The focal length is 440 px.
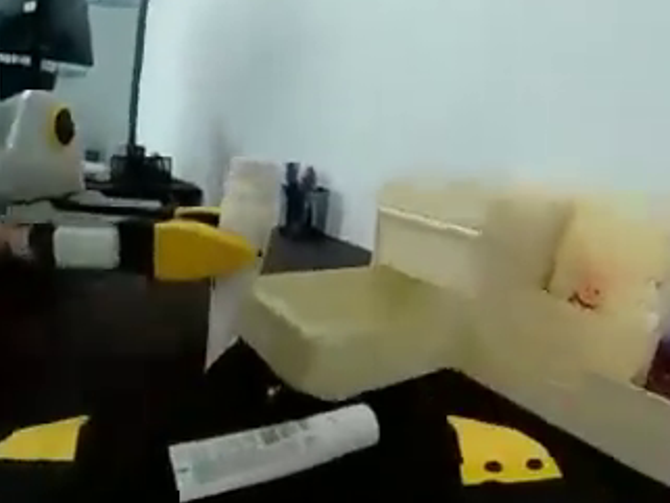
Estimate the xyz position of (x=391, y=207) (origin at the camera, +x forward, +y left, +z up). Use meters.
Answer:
(0.422, -0.054, 0.042)

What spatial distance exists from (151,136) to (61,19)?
1068mm

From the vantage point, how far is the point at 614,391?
0.775 feet

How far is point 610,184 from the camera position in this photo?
0.42m

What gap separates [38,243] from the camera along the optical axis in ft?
0.58

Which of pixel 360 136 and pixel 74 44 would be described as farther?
pixel 74 44

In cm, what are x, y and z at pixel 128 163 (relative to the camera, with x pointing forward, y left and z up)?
(136.0, 69.5, 29.4)

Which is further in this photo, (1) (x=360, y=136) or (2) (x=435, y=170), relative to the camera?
(1) (x=360, y=136)

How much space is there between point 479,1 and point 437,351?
481 mm

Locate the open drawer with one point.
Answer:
[353, 330]

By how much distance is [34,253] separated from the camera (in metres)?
0.18

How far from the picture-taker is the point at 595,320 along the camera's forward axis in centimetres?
30.9

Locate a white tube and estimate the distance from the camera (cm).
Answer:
[276, 453], 21.5 cm

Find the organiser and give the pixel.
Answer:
[549,295]

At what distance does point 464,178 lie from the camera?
0.60 meters

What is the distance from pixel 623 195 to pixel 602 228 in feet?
0.32

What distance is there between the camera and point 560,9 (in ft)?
1.42

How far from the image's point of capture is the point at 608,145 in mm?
418

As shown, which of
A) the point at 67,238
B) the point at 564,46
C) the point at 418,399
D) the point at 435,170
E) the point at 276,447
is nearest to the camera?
the point at 67,238

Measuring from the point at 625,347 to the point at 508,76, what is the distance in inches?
14.91
